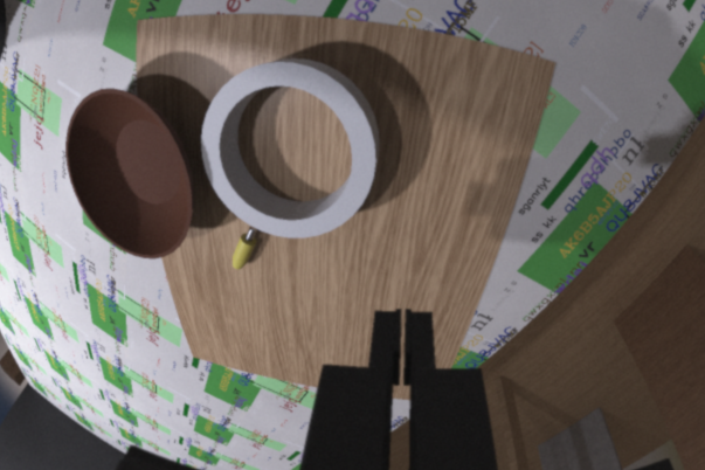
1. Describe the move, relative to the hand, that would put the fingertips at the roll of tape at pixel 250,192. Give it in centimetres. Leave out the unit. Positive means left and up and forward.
(9.4, 0.3, 10.1)
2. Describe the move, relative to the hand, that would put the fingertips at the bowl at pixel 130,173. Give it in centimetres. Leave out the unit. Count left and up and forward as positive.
(20.1, 1.6, 10.9)
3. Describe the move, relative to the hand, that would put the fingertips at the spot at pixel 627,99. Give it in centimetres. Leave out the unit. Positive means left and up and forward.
(-13.6, 6.4, 11.2)
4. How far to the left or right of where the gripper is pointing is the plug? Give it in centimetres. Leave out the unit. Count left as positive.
10.8
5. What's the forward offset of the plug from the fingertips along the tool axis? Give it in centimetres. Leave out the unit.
10.3
